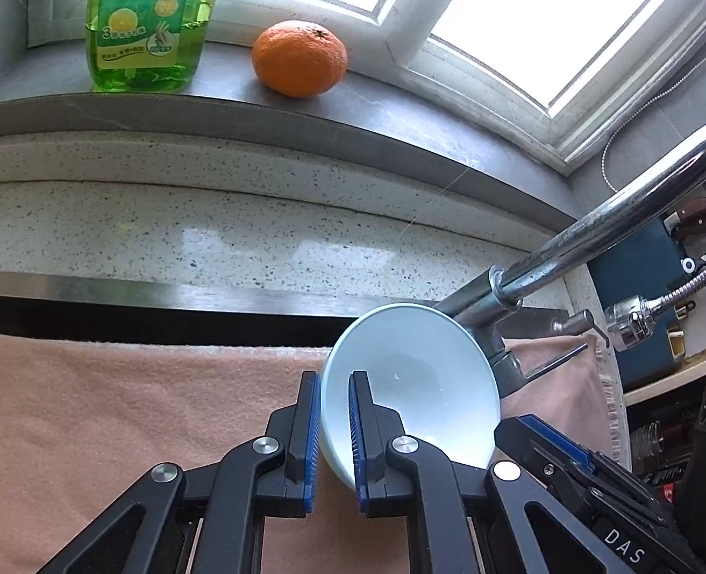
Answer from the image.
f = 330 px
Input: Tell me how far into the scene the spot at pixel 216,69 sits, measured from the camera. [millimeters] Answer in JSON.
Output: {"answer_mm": 214}
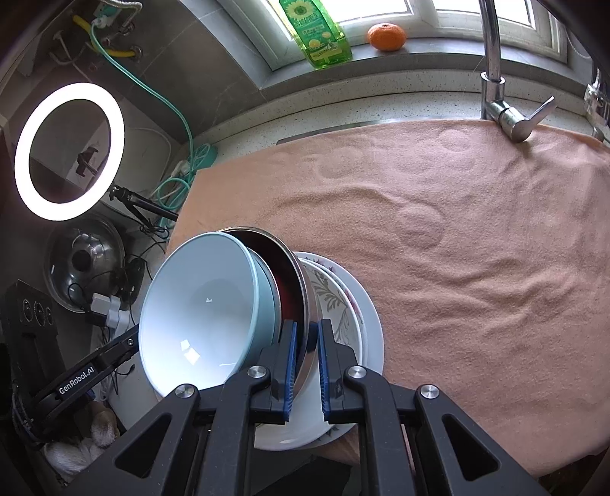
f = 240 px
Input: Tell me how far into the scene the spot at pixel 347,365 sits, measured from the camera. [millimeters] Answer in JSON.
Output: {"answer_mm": 84}
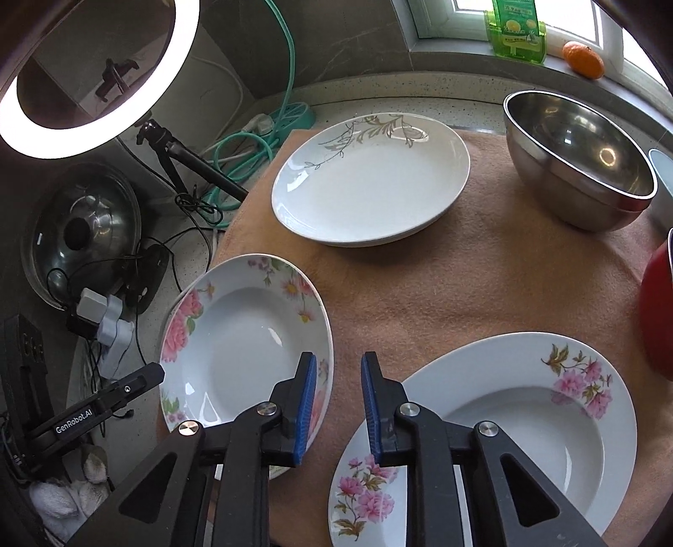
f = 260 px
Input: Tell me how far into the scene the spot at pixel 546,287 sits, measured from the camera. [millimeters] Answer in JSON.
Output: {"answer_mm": 138}
